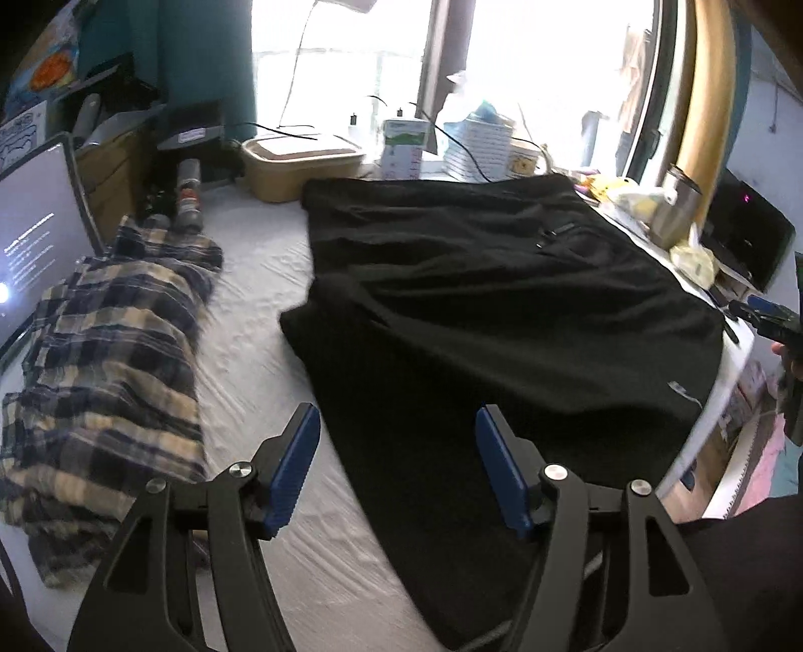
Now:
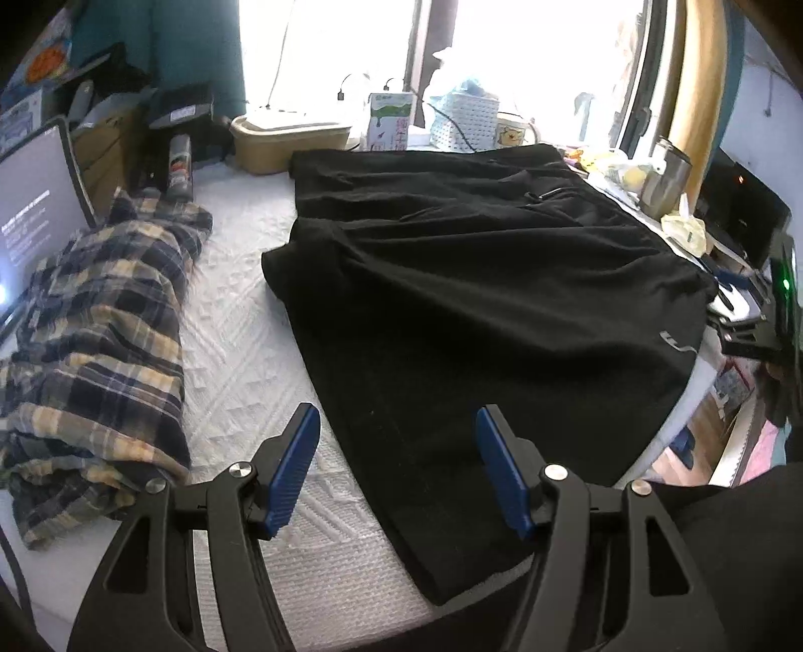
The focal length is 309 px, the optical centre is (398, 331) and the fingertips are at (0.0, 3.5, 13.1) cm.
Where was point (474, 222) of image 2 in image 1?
[491, 272]
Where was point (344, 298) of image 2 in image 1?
[368, 362]
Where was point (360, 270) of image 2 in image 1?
[384, 334]
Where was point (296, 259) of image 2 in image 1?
[318, 321]
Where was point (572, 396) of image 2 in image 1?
[581, 455]
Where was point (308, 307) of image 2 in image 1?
[330, 369]
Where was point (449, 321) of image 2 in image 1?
[470, 386]
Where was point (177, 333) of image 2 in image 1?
[193, 389]
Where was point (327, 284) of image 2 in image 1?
[351, 349]
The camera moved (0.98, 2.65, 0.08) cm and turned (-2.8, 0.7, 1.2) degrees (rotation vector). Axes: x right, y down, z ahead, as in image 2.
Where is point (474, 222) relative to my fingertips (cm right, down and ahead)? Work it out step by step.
Same point in image 1: (491, 272)
Lens distortion: too large to triangulate
Depth by eye ≈ 21.9 cm
Right of the camera ≈ 5.8 cm
Down from the camera ≈ -8.3 cm
Offset = (right, down, depth) − fingertips = (5.8, -8.3, 21.9) − (0.0, 3.5, 13.1) = (5.8, -11.8, 8.8) cm
Between the fingers? no
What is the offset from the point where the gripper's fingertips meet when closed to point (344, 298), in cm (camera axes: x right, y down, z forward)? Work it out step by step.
Same point in image 1: (368, 362)
Lens distortion: small
Corrected for the turn = (368, 362) rotated by (2.8, -0.7, -1.2) degrees = (365, 347)
Disparity in y = 347 − 298 = 49 px
Pixels from centre = 347 − 331 = 16 px
Depth = (focal length × move down − pixels from centre × move ahead) ÷ disparity = (309 × 2.65 − 16 × 0.08) ÷ 49 = (818.85 − 1.28) ÷ 49 = 817.57 ÷ 49 = 16.7 cm
Right of the camera = (x − centre x) × depth ÷ focal length = (344 − 398) × 16.7 ÷ 309 = -2.9 cm
Down from the camera = (y − centre y) × depth ÷ focal length = (298 − 331) × 16.7 ÷ 309 = -1.8 cm
Offset = (right, down, depth) − fingertips = (-2.9, -1.8, 16.7) − (0.0, 3.5, 13.1) = (-2.9, -5.3, 3.6) cm
Between the fingers? no
